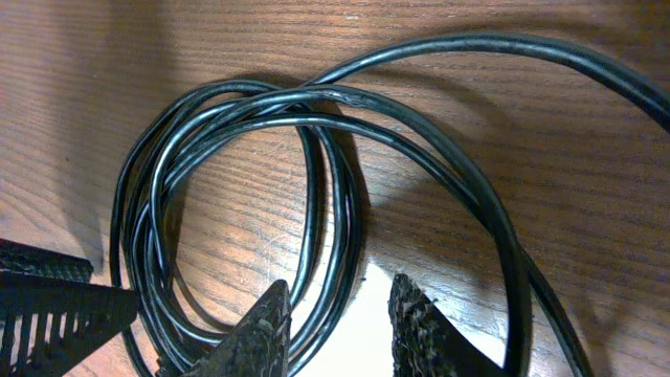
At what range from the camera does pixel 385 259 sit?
0.389 feet

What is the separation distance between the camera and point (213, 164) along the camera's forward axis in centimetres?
14.8

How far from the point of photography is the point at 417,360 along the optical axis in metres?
0.07

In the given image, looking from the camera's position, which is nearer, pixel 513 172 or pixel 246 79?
pixel 513 172

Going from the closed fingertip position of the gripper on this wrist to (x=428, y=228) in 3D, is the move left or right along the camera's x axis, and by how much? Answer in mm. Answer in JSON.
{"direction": "right", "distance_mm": 32}

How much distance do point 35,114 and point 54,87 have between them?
0.087 feet

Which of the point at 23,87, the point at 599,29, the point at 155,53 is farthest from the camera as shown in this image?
the point at 23,87

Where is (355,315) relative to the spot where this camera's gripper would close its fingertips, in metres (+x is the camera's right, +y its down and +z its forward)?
(0.009, 0.013, 0.030)

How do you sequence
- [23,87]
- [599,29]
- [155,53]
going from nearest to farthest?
[599,29]
[155,53]
[23,87]

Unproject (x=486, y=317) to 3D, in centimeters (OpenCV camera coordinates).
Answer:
(4.9, 4.1, 10.6)

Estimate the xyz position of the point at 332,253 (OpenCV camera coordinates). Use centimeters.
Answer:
(0.0, 2.4, 12.2)

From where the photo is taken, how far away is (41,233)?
0.689 feet

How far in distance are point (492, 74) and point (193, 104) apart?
0.381 feet

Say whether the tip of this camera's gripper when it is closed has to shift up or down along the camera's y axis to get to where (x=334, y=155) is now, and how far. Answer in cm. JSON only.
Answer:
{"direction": "up", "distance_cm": 4.6}

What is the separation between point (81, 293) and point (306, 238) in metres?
0.09

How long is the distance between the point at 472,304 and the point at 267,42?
4.71 inches

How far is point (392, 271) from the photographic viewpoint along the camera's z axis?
0.387ft

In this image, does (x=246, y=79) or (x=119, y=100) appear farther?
(x=119, y=100)

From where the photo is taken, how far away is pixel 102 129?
0.584 feet

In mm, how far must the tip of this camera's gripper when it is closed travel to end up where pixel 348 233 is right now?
32

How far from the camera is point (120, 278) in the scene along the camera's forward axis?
0.17 m

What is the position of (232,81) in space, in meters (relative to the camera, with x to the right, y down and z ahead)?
(-0.039, -0.042, 0.135)

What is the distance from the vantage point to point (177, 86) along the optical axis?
0.15 metres

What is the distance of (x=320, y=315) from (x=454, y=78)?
9.4 cm

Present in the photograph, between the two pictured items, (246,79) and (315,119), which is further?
(246,79)

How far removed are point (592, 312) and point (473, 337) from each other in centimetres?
3.3

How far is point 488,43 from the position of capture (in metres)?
0.10
